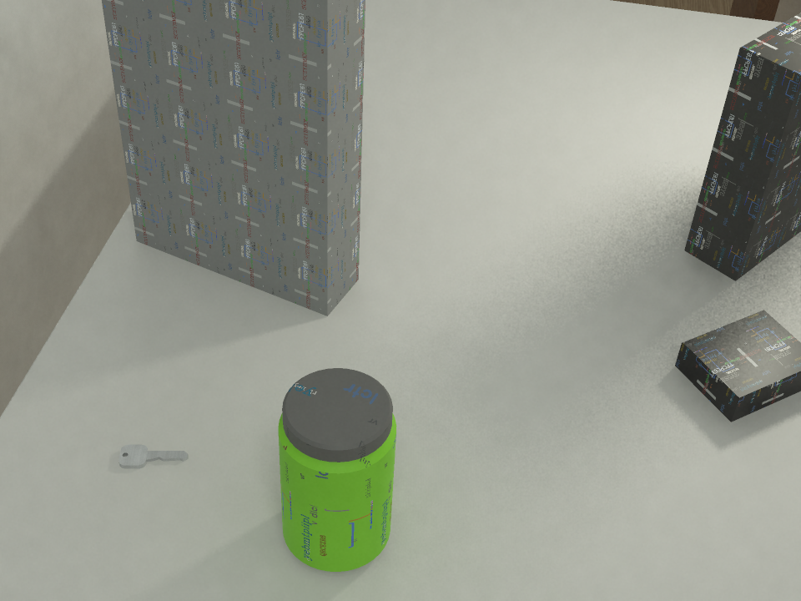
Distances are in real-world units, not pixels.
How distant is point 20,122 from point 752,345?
27.67 inches

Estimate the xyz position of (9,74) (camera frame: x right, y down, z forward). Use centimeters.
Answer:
(-36.3, -20.9, 106.2)

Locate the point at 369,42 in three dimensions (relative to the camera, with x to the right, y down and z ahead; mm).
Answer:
(-35, -290, 1287)

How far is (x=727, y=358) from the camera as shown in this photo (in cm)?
89.8

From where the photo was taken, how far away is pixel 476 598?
760mm

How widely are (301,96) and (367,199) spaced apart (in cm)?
26.2

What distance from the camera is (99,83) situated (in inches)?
50.05

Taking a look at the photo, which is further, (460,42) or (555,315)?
(460,42)

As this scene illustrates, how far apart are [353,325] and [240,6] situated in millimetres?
281

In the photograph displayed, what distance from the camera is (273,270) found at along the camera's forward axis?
3.119ft

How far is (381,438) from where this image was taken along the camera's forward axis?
697mm

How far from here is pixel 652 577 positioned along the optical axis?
778 mm

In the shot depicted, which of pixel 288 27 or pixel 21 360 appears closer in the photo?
pixel 288 27

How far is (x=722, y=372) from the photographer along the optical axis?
886mm

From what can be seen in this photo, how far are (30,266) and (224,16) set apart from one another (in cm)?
47.3

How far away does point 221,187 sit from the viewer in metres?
0.919

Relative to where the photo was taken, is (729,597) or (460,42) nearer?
(729,597)

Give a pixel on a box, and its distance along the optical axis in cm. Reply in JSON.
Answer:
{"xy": [743, 365], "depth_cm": 89.4}
